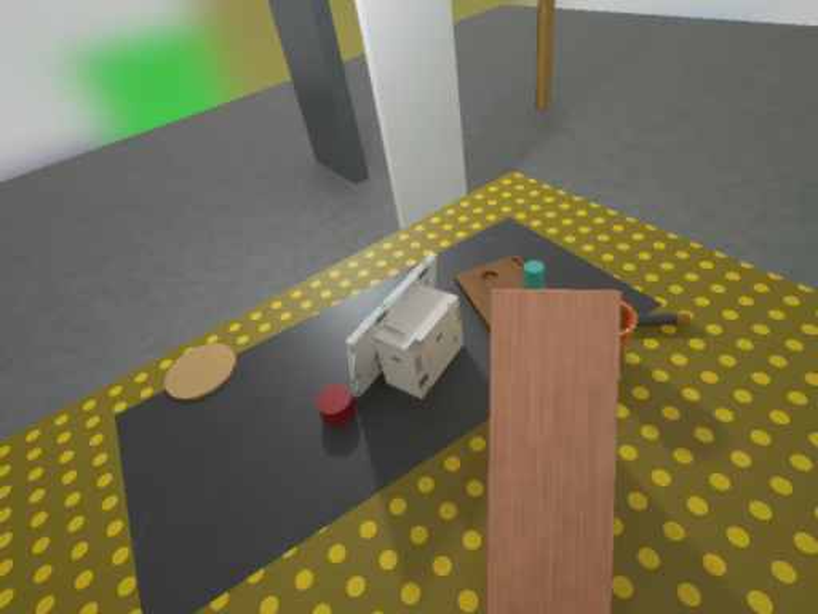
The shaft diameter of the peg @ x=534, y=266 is 2.2cm.
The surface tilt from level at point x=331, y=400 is 0°.
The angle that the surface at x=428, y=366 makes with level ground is 90°.
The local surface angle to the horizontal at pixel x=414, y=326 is 0°.
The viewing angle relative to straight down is 49°.
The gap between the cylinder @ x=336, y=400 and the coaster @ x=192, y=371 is 13.9cm.
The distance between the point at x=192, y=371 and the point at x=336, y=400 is 21.4cm.
